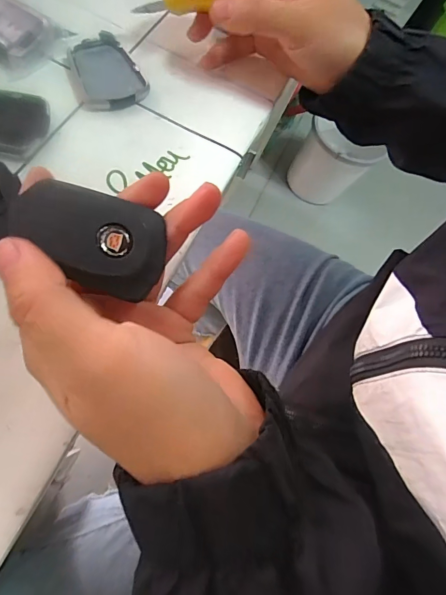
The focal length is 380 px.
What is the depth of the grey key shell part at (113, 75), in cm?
25.0
